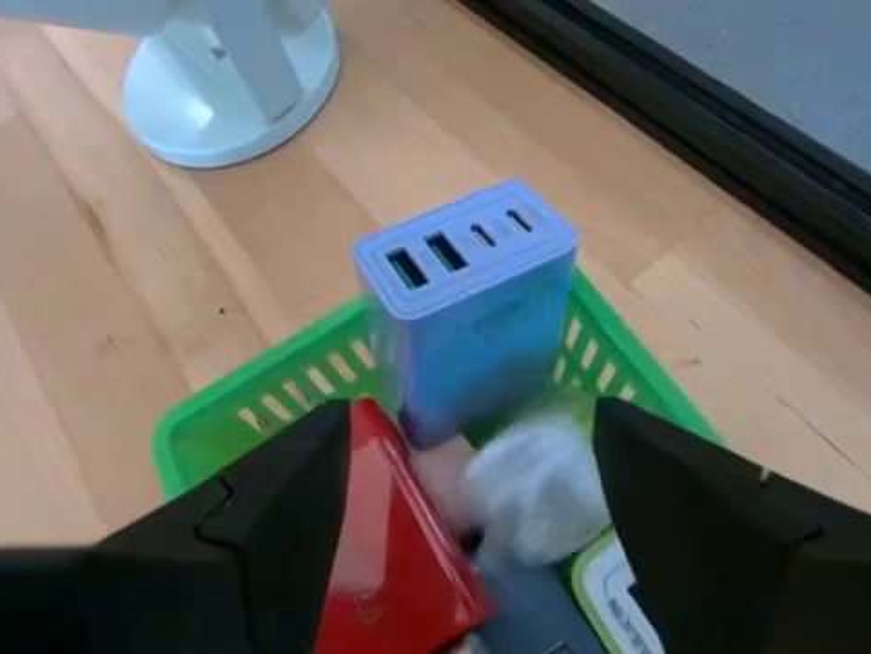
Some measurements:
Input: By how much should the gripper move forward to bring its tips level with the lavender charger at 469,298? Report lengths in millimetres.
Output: 20 millimetres
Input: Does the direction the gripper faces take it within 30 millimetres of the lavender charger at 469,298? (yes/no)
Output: Yes
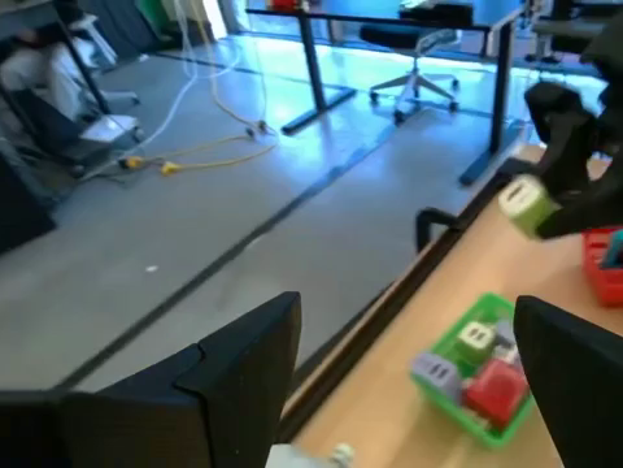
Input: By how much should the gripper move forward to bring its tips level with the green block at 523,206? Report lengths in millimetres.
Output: 187 millimetres
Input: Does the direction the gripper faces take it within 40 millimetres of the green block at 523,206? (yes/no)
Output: No
